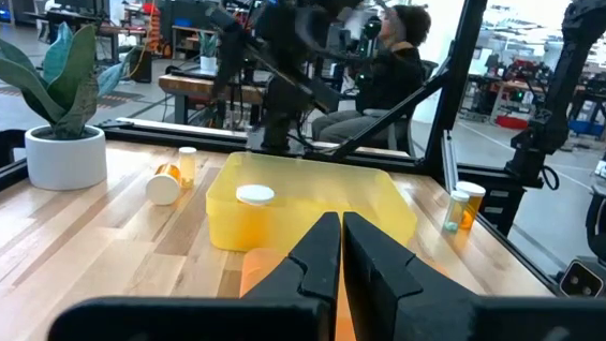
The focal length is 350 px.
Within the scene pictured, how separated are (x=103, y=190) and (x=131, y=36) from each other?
15.484ft

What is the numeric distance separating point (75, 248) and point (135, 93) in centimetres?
489.5

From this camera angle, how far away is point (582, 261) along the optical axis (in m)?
0.405

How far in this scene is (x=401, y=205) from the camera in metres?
0.463

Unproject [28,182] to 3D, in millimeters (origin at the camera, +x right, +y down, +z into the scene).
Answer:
(-405, 18, 521)

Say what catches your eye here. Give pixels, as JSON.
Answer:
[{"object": "seated person", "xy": [398, 63]}]

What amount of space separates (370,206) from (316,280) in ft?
1.747

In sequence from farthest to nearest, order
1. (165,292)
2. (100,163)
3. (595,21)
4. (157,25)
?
(157,25)
(595,21)
(100,163)
(165,292)

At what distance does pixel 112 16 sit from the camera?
4.423 m

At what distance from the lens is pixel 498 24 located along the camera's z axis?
4.385 meters

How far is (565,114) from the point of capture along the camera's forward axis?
0.755 m

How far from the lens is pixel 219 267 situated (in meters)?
0.397

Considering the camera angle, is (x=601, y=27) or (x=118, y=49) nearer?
(x=601, y=27)

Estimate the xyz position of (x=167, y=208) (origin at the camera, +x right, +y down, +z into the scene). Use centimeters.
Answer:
(-19.5, 5.5, 50.9)

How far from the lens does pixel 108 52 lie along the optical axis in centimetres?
457.5

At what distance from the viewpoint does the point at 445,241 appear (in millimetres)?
524

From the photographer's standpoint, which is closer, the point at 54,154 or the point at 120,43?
the point at 54,154

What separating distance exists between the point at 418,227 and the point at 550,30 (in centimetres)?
496.2
